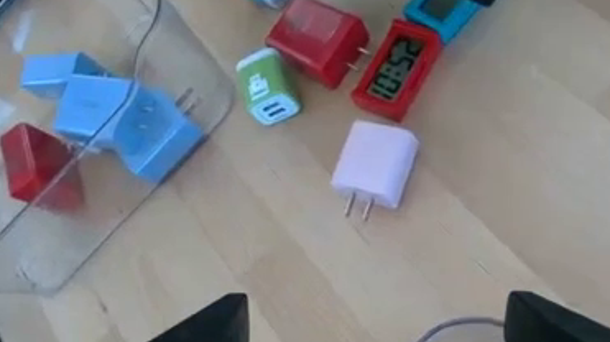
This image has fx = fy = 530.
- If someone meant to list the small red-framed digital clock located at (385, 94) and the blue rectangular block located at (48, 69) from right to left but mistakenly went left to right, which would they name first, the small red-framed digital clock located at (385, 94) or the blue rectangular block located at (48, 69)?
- the blue rectangular block
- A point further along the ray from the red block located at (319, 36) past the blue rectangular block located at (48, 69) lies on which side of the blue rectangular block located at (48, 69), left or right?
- left
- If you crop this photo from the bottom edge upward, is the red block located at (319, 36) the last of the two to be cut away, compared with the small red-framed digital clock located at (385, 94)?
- yes
